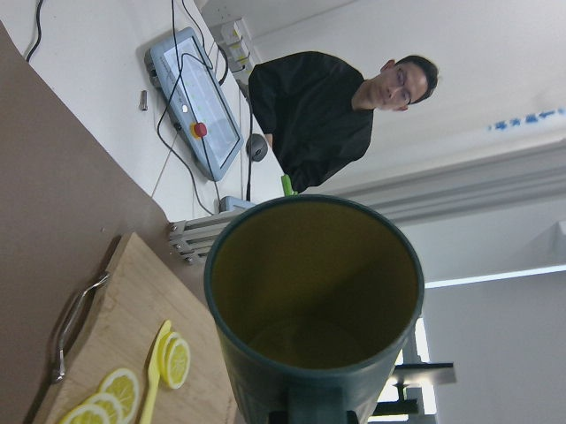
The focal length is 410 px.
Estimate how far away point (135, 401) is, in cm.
44.1
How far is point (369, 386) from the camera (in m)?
0.127
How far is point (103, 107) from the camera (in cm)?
65.8
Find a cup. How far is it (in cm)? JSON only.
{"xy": [314, 291], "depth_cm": 19.6}
